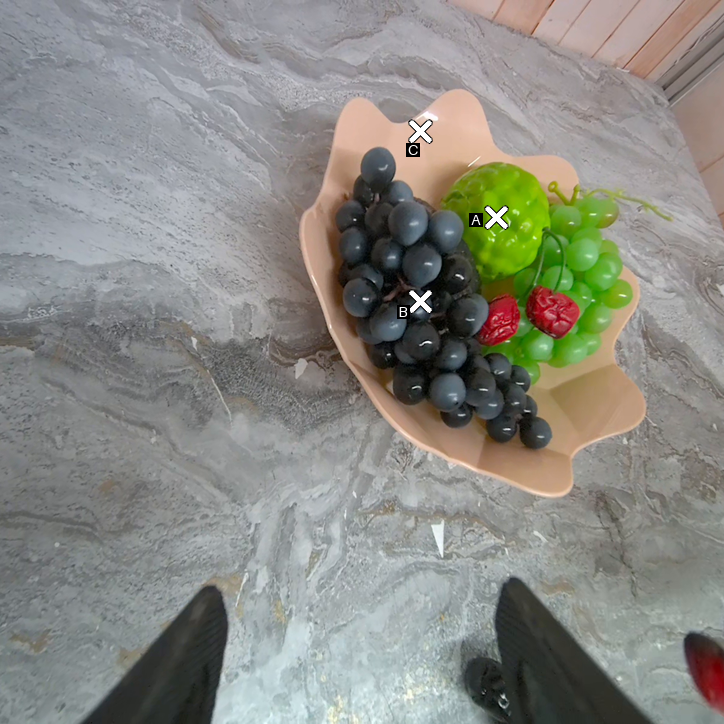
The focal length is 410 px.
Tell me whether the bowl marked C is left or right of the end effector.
Hmm, right.

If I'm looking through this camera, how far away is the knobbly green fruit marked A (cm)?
About 25.2 cm.

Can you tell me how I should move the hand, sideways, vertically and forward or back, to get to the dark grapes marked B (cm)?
To get to the dark grapes marked B: 3.1 cm right, 2.7 cm up and 13.3 cm forward.

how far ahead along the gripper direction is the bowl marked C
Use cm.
The bowl marked C: 25.8 cm.

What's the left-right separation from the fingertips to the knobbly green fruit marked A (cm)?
Looks like 8.7 cm right.

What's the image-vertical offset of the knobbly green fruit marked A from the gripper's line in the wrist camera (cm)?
5.5 cm up.

